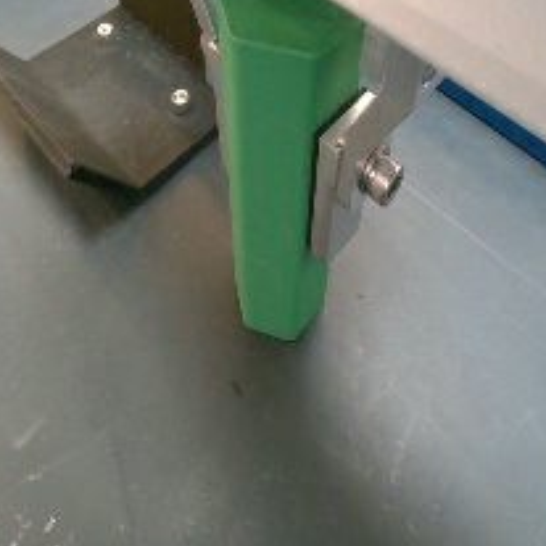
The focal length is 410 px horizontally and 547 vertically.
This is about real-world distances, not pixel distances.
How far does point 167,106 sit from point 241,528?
0.552ft

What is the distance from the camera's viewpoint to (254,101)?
110 millimetres

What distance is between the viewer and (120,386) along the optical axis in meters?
0.162

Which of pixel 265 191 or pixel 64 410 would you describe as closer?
pixel 265 191

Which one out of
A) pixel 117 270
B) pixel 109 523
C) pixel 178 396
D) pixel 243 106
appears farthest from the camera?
pixel 117 270

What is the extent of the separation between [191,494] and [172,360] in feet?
0.135

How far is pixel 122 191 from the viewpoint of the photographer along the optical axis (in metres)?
0.209

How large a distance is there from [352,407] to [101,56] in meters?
0.213

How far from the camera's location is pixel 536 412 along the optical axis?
0.160 m

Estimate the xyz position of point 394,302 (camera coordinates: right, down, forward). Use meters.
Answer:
(0.053, 0.010, 0.182)

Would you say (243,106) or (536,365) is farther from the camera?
(536,365)

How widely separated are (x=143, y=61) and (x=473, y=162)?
19.5cm

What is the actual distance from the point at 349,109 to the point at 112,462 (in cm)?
12.3

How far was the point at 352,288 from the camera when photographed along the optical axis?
0.184 metres

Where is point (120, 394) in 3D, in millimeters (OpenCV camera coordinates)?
(-60, 36, 161)

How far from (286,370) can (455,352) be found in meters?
0.070

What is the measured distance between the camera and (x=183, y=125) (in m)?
0.222

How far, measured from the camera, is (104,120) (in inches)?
8.76

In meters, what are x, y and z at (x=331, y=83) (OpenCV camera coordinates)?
(0.015, -0.037, 0.108)

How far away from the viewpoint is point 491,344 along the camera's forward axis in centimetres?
17.3

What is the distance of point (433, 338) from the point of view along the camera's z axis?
17.4cm

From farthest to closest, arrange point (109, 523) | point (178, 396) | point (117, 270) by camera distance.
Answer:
point (117, 270), point (178, 396), point (109, 523)

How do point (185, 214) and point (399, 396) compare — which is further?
point (185, 214)
